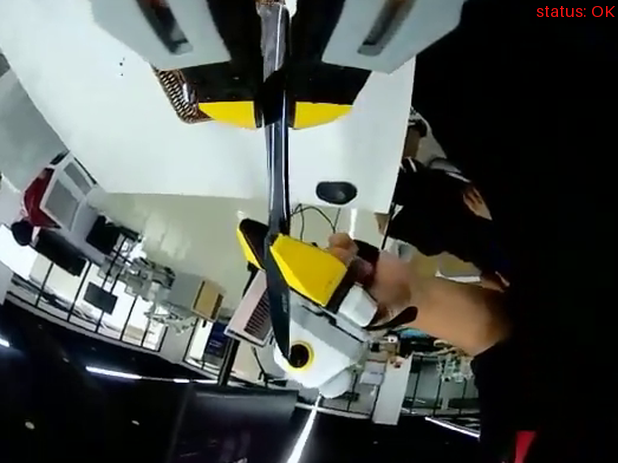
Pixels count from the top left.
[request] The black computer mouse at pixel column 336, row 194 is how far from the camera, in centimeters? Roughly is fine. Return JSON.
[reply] {"answer_cm": 61}
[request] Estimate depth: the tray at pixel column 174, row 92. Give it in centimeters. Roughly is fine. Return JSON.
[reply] {"answer_cm": 40}
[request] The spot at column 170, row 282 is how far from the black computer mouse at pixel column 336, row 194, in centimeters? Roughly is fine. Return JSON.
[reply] {"answer_cm": 584}
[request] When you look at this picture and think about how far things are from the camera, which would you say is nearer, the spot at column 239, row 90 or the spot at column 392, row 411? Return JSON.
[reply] {"answer": "spot at column 239, row 90"}
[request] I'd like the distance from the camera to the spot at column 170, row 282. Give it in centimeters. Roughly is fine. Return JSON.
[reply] {"answer_cm": 521}
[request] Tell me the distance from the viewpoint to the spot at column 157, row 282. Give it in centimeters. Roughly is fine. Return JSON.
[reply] {"answer_cm": 525}
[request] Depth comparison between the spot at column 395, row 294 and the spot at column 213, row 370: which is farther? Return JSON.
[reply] {"answer": "spot at column 213, row 370"}
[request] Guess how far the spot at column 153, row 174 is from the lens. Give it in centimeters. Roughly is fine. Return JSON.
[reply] {"answer_cm": 72}
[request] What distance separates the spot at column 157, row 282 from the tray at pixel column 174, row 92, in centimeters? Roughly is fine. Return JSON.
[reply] {"answer_cm": 615}
